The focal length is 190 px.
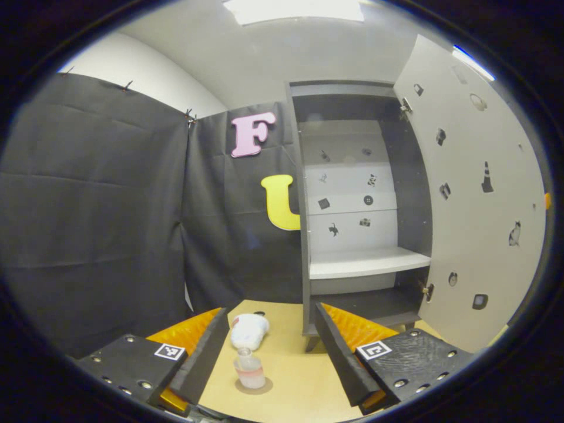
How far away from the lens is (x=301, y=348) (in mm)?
495

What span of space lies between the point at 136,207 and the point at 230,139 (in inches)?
28.62

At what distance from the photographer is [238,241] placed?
3.228 ft

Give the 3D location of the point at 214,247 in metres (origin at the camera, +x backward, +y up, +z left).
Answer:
(-1.000, -0.229, 0.384)

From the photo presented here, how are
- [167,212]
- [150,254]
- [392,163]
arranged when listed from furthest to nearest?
[167,212], [150,254], [392,163]

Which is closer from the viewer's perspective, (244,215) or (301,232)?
(301,232)

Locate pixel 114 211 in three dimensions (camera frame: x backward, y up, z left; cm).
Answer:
(-63.1, 0.7, 79.5)

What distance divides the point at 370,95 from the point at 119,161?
1170mm

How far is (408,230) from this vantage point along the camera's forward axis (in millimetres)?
597

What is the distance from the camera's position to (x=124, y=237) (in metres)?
0.669

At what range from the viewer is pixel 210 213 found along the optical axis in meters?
1.017

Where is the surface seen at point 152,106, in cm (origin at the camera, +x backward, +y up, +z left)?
(-85.9, 82.7, 86.6)

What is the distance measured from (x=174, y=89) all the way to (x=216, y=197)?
153.3 cm

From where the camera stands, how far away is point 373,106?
0.560 metres

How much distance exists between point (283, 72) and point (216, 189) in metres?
1.935

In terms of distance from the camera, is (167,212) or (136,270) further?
(167,212)

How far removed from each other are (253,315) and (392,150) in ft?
3.038

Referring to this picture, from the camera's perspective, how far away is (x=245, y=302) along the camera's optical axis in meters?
0.933

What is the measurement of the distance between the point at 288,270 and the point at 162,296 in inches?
28.39

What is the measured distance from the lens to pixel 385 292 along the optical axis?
2.050 ft

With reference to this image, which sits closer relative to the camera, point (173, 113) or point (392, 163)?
point (392, 163)

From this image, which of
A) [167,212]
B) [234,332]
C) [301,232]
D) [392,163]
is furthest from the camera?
[167,212]

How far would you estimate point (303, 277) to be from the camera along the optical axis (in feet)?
1.426
